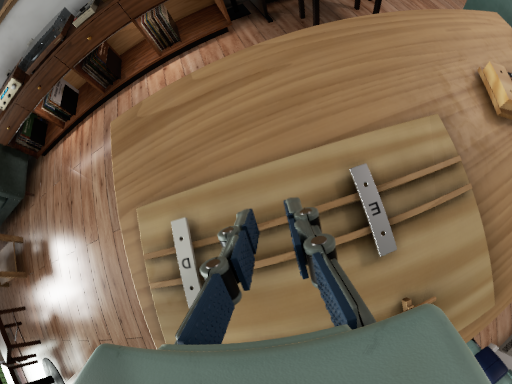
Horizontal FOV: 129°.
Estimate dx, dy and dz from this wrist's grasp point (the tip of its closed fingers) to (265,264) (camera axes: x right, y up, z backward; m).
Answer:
(-0.001, -0.053, -0.074)

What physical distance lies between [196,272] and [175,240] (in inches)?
1.86

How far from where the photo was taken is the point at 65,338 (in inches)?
46.79

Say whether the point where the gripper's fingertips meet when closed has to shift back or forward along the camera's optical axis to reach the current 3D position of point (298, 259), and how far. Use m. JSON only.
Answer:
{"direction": "back", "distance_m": 0.053}

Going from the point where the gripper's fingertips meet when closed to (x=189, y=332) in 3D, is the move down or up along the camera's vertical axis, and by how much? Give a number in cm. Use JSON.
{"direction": "down", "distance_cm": 2.5}

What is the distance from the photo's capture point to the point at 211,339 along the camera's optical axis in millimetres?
82

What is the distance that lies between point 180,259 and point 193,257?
0.058 feet

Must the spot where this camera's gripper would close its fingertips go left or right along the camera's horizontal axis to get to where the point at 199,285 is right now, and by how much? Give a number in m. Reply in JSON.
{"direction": "left", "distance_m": 0.077}

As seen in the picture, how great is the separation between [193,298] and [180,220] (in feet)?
0.316

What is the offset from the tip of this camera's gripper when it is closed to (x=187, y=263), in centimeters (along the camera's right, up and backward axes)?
(-9.3, -5.8, -8.6)

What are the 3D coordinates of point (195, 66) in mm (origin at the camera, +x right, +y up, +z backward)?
(-439, 911, -1447)

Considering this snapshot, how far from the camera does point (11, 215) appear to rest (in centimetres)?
173.4

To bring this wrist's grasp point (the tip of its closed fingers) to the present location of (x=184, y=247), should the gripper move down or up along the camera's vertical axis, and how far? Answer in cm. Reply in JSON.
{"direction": "down", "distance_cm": 4.0}

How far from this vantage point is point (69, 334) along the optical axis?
1.188 metres

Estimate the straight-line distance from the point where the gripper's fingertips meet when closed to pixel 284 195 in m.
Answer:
0.104

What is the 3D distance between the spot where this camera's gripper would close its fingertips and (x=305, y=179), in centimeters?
11.7

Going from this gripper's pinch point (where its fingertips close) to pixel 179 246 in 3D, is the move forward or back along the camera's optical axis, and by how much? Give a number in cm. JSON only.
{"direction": "forward", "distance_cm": 9.3}

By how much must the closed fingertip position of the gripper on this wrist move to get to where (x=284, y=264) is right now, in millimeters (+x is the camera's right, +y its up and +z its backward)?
(21, -55, -81)

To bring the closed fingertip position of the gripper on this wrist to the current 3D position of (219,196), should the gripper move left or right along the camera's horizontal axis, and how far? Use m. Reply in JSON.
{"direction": "left", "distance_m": 0.057}

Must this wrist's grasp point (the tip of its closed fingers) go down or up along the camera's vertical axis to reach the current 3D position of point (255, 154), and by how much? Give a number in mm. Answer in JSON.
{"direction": "up", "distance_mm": 76}
